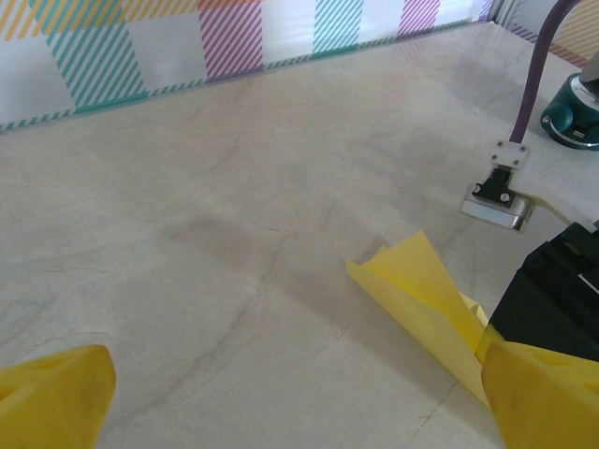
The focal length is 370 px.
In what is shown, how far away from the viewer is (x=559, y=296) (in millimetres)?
200

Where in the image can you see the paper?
(426, 291)

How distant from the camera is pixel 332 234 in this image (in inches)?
13.57

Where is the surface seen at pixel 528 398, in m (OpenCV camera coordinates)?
(0.050, 0.037, 0.077)

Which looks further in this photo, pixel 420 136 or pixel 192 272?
pixel 420 136

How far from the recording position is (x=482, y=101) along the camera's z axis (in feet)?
1.66

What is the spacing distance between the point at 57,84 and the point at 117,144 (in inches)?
4.52

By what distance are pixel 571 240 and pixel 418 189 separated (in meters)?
0.20

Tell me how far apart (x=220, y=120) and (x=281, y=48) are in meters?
0.18

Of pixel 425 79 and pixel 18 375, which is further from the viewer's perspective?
pixel 425 79

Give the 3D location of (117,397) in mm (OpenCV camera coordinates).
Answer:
(-120, 116, 246)

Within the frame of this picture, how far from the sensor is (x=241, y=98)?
1.557 feet

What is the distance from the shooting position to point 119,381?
253 millimetres

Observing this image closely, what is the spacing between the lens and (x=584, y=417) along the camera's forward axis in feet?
0.21

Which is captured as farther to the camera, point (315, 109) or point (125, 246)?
point (315, 109)

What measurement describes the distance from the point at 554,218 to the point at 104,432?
17.21 inches

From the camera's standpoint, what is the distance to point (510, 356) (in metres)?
0.08

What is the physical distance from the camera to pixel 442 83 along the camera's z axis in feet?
1.74
